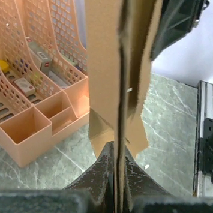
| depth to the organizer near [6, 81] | 22 inches |
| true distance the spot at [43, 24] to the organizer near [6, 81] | 7 inches |
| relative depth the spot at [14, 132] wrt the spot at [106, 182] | 17 inches |
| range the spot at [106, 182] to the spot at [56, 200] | 2 inches |
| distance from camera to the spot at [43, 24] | 25 inches |
